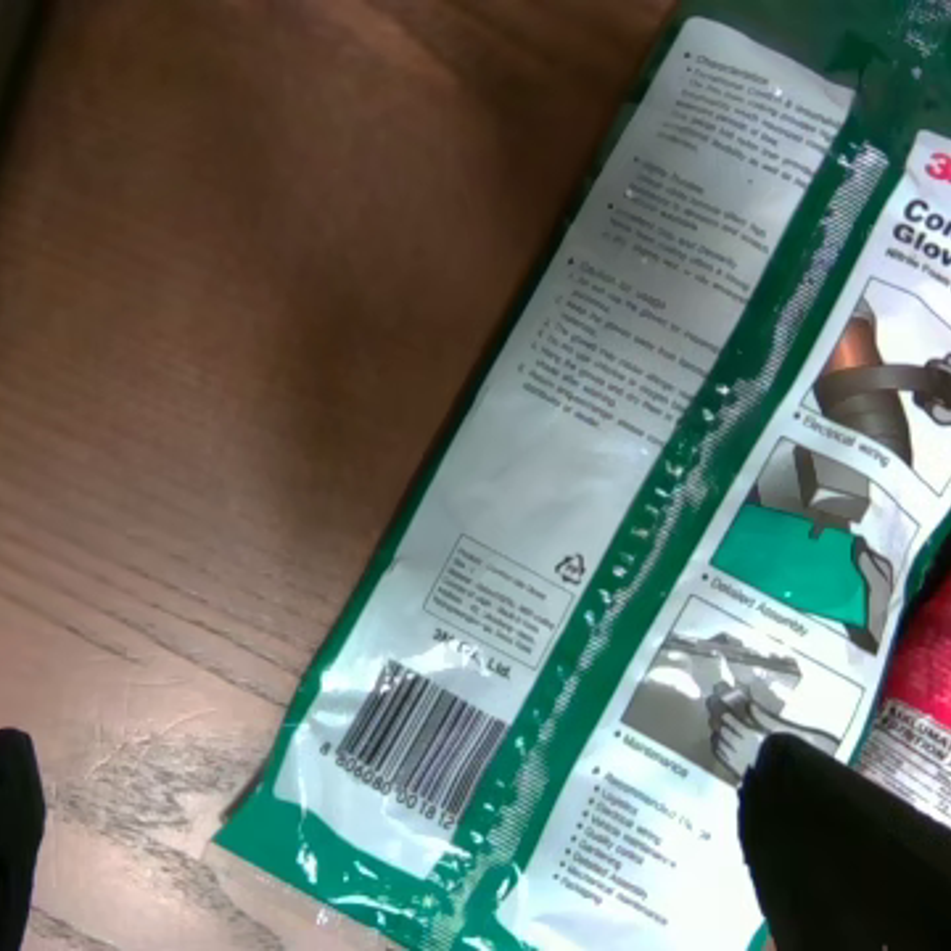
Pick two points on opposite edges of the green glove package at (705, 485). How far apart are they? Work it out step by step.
Physical size ≈ 12.8 cm
Opposite edges: (483, 365), (909, 595)
Size in the image = √((909 - 483)² + (595 - 365)²) = 484 px
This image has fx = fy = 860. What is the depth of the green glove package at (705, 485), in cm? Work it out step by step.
Distance from the camera = focal length · physical size / size in the image = 860 · 12.8 / 484 = 22.7 cm
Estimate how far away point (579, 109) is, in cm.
24.4
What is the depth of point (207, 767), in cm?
23.5
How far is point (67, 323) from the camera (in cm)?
23.7
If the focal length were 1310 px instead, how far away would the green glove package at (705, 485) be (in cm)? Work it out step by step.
Distance from the camera = focal length · physical size / size in the image = 1310 · 12.8 / 484 = 34.6 cm
